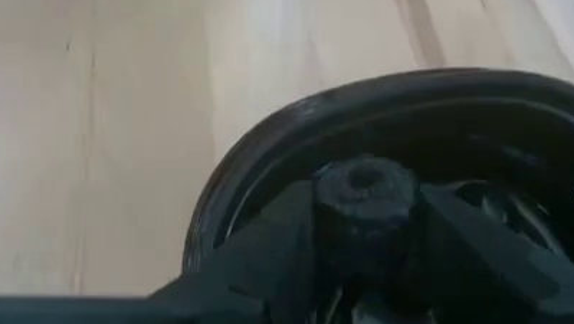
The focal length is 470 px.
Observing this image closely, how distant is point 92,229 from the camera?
0.16 m

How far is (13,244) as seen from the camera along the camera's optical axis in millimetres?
158

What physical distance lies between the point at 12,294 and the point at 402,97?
136 mm

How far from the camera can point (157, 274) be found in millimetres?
159

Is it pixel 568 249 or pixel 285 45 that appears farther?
pixel 285 45

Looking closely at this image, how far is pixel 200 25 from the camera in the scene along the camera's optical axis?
0.687 ft

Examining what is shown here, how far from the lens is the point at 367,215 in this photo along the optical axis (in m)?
0.09

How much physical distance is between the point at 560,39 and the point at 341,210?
0.657 ft

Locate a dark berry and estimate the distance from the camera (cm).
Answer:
(363, 200), 9.7 cm

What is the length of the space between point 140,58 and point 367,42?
101mm

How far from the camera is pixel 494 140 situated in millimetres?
152

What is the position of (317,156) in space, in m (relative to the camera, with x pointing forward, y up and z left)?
(0.134, 0.002, -0.009)

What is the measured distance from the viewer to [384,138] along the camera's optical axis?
14.3 centimetres

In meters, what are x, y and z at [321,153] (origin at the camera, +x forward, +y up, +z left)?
(0.134, 0.003, -0.010)

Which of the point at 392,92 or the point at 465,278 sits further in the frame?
the point at 392,92

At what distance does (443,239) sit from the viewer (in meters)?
0.09

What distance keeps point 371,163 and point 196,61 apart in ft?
0.39

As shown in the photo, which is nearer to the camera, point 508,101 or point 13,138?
point 508,101
